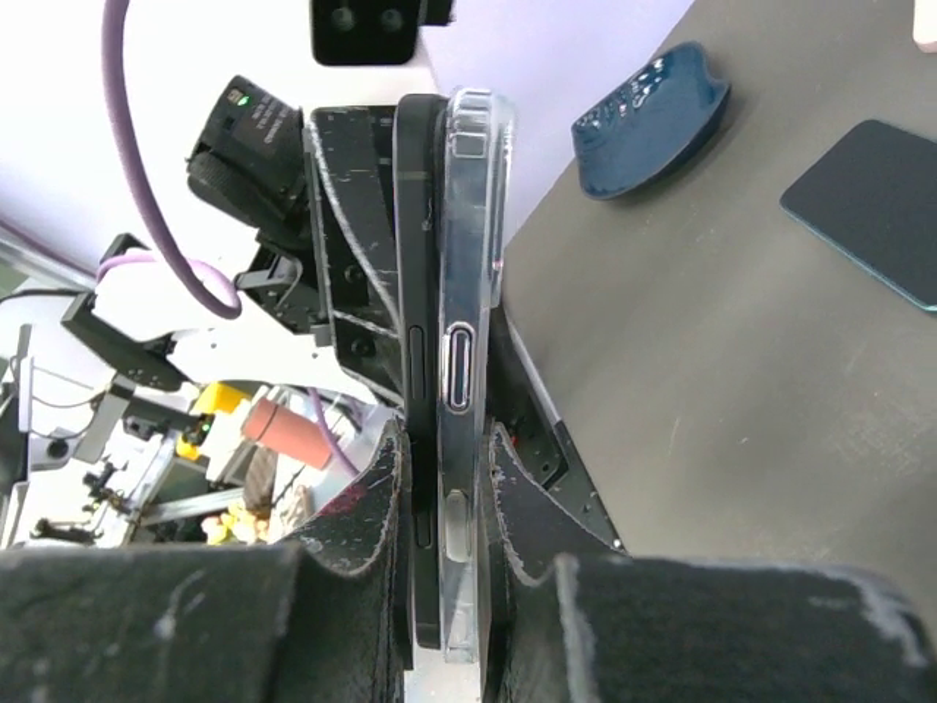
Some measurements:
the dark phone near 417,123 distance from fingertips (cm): 7.6
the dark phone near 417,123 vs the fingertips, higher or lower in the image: higher
